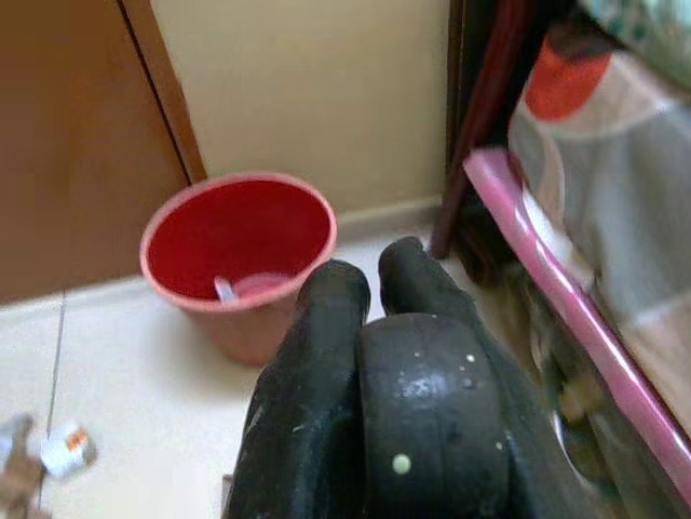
[INFO] point (226,116) depth: 28.2 inches
[INFO] point (71,486) depth: 27.6 inches
[INFO] point (649,371) depth: 19.7 inches
